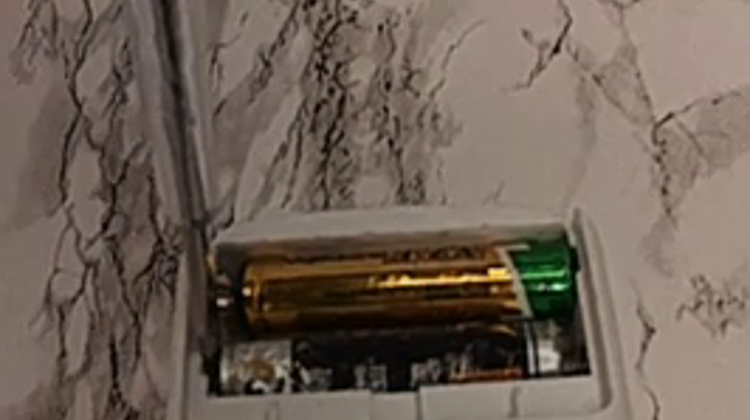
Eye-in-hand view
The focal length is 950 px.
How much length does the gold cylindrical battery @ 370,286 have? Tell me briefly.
The length of the gold cylindrical battery @ 370,286 is about 4.1 centimetres.

